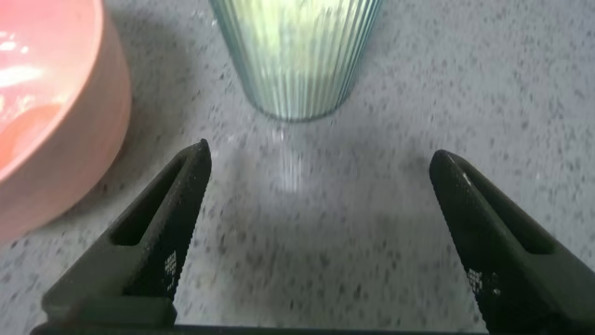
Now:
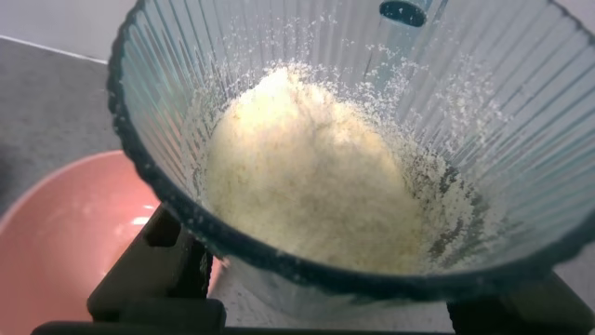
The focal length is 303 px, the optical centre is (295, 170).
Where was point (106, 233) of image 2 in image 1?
out of view
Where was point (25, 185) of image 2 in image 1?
out of view
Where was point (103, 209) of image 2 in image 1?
out of view
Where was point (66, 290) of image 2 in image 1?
out of view
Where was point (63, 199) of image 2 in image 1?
out of view
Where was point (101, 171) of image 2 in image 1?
out of view
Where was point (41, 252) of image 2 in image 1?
out of view
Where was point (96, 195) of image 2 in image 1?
out of view
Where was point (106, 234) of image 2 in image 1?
out of view
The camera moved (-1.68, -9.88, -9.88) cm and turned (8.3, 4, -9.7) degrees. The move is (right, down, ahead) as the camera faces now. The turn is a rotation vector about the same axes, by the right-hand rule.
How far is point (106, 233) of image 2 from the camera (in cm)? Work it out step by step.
In image 1: out of view, so can't triangulate
Depth: about 25.1 cm
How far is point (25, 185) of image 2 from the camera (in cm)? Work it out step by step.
In image 1: out of view, so can't triangulate
Depth: about 27.0 cm
